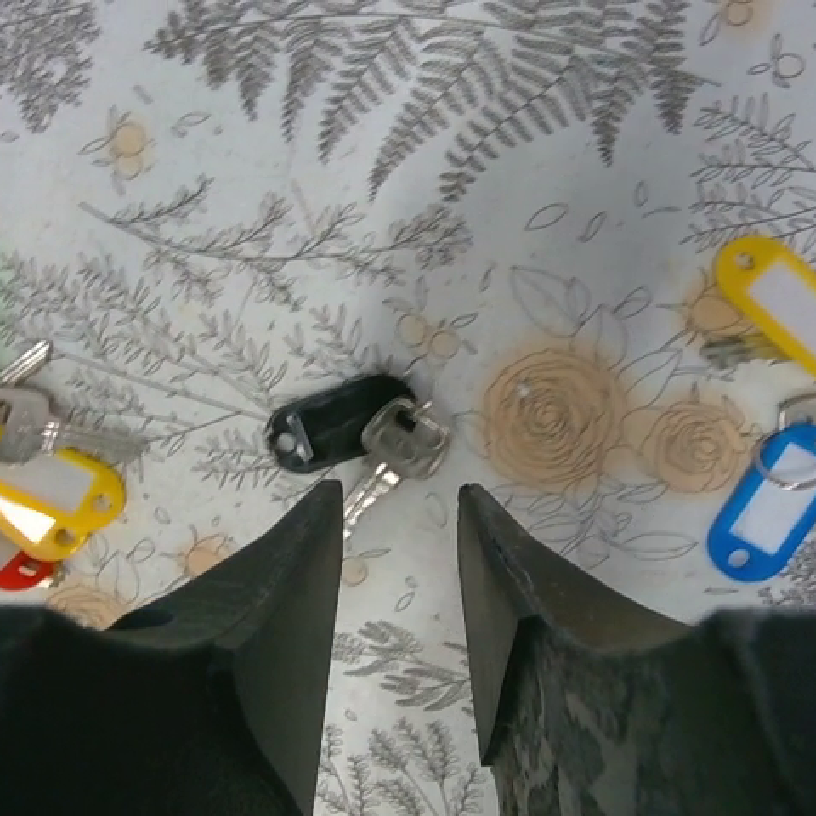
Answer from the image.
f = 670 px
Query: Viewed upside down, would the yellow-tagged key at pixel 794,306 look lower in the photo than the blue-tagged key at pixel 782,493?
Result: Yes
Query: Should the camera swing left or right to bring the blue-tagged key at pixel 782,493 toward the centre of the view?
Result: Right
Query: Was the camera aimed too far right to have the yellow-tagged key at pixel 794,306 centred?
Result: No
